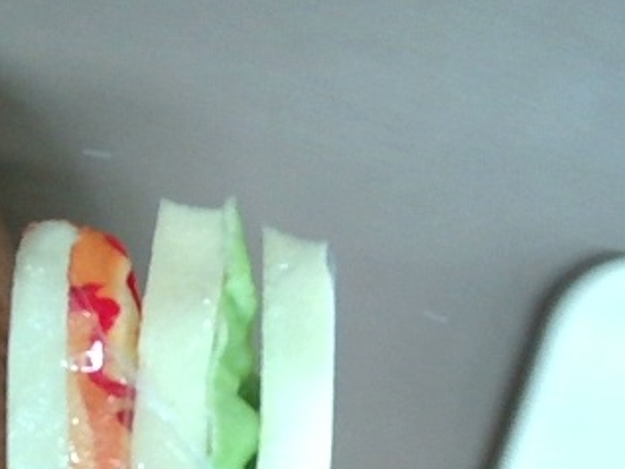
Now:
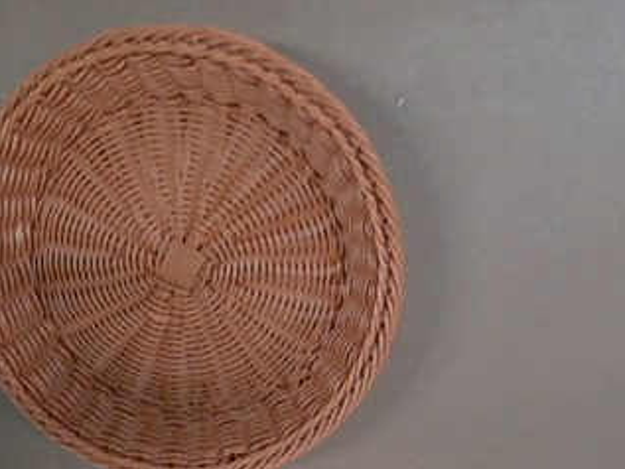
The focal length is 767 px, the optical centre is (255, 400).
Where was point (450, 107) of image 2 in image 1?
[178, 185]
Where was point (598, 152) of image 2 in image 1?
[388, 312]
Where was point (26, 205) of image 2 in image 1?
out of view
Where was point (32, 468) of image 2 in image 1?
out of view
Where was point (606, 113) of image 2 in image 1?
[411, 258]
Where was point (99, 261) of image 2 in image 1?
out of view
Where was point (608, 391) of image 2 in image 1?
out of view
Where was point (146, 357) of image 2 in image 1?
out of view
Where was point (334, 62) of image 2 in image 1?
out of view
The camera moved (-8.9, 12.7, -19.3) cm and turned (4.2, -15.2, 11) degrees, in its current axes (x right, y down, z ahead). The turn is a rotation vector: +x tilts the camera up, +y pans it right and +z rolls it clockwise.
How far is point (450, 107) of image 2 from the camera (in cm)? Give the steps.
In image 1: (178, 185)
Lens distortion: small
Corrected for the turn = (178, 185) rotated by (-4.2, 15.2, -11) degrees = (347, 243)
Shift in y = 243 - 107 = 136 px
Pixels from centre = 243 - 400 = -157 px
Depth = (focal length · move down - pixels from centre · move ahead) / shift = (767 · 12.7 - (-157) · (-19.3)) / 136 = (9740.9 - 3030.1) / 136 = 6710.8 / 136 = 49.3 cm
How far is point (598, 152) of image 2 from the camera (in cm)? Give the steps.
In image 1: (388, 312)
Lens distortion: small
Corrected for the turn = (388, 312) rotated by (-4.2, 15.2, -11) degrees = (594, 318)
Shift in y = 318 - 152 = 166 px
Pixels from centre = 318 - 400 = -82 px
Depth = (focal length · move down - pixels from centre · move ahead) / shift = (767 · 12.7 - (-82) · (-19.3)) / 166 = (9740.9 - 1582.6) / 166 = 8158.3 / 166 = 49.1 cm
